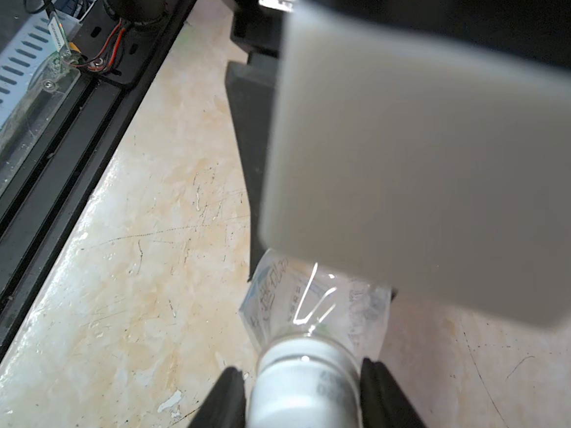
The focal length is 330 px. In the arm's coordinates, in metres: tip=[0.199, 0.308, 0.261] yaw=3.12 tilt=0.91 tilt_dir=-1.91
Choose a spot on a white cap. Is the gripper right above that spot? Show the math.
White cap: at (302, 422)
Where the gripper would land: (304, 382)
Gap right in the image ~ -0.006 m
Gap up in the image ~ -0.007 m
Image right, in the arm's axes = (cos(yaw), sin(yaw)) = (cos(3.12), sin(3.12)) = (-1.000, 0.022)
Image up, in the arm's axes = (-sin(yaw), cos(yaw)) = (-0.022, -1.000)
Move = gap right * image right + gap up * image up = -0.006 * (-1.000, 0.022) + (-0.007) * (-0.022, -1.000) = (0.006, 0.007) m
New position = tip + move = (0.199, 0.308) + (0.006, 0.007) = (0.205, 0.315) m
Distance to move = sqrt(0.006**2 + 0.007**2) = 0.009 m
Lined up (within 0.02 m)? 0.009 < 0.02, so yes
